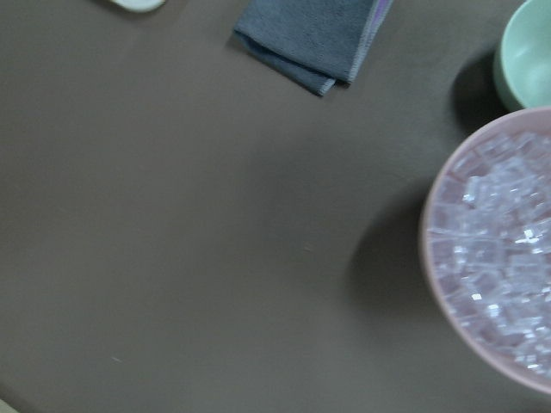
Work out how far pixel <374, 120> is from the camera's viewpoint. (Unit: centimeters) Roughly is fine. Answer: Roughly 38 cm from the viewpoint.
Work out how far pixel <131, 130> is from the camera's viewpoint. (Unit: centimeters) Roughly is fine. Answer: Roughly 40 cm from the viewpoint.
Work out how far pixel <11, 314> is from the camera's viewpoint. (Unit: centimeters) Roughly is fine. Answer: Roughly 38 cm from the viewpoint.
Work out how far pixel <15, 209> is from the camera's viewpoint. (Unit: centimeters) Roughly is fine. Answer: Roughly 39 cm from the viewpoint.
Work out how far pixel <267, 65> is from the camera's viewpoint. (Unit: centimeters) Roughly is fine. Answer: Roughly 40 cm from the viewpoint.
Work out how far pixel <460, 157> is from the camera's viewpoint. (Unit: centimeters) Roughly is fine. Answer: Roughly 29 cm from the viewpoint.
